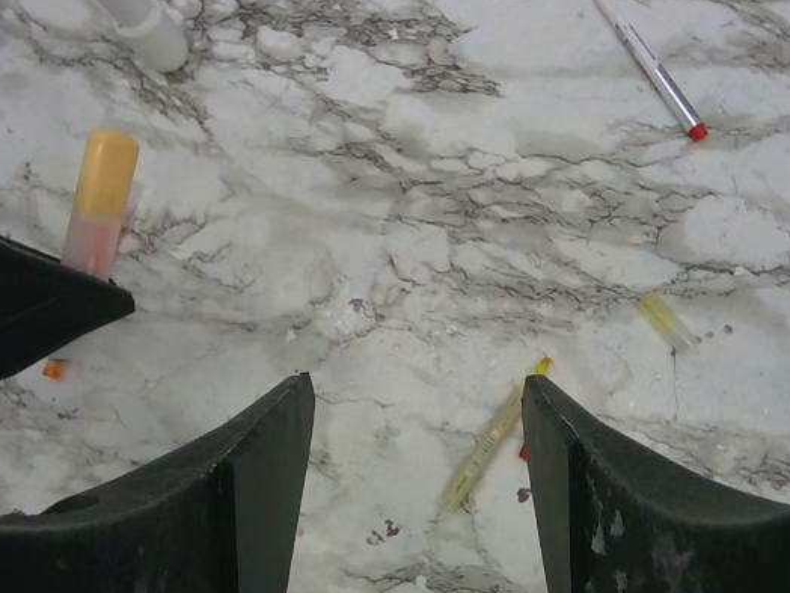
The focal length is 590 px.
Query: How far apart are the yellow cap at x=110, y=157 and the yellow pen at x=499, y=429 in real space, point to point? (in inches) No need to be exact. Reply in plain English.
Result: The 3D distance between the yellow cap at x=110, y=157 and the yellow pen at x=499, y=429 comes to 10 inches.
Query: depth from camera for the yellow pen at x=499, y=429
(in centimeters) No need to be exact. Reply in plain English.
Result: From the lens, the yellow pen at x=499, y=429 is about 34 centimeters away.
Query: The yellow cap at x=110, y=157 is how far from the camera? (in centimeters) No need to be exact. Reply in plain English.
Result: The yellow cap at x=110, y=157 has a depth from the camera of 29 centimeters.
